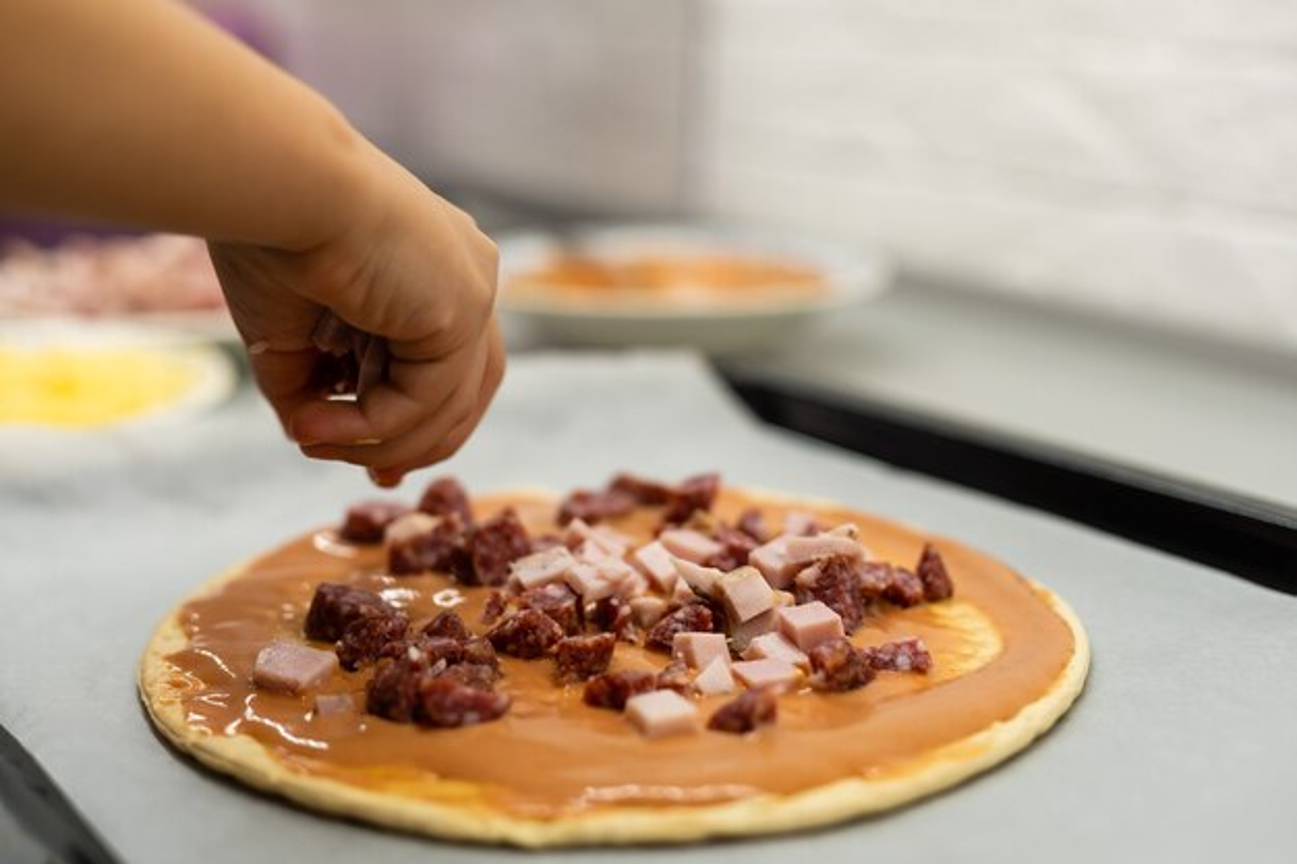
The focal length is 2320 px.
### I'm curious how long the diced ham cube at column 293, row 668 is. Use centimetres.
2

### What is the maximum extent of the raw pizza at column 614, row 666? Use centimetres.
26

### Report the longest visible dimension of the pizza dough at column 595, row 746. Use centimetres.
24

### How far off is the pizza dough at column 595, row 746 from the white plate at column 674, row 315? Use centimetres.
39

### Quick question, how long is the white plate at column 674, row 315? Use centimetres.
17

